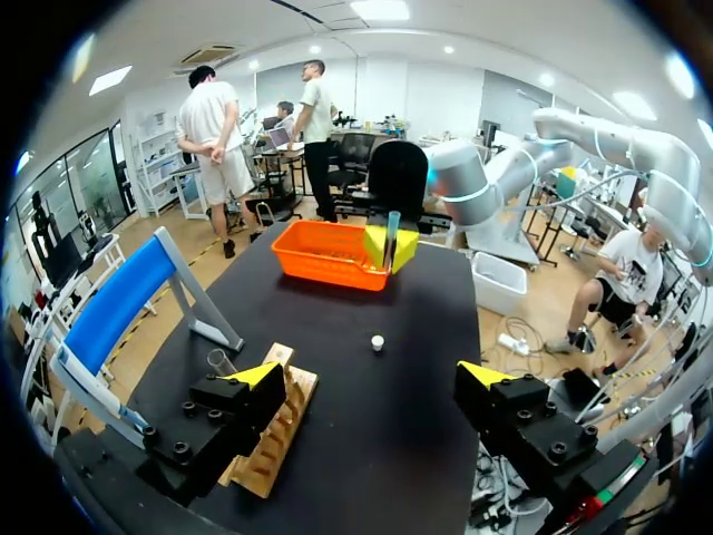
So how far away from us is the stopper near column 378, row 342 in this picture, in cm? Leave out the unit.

43.0

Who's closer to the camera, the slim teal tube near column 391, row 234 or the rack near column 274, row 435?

slim teal tube

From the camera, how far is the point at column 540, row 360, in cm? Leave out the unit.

121.0

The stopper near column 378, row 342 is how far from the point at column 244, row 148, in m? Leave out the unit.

2.899

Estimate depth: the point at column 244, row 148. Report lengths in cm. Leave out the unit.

224.7

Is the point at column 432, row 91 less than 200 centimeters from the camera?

No

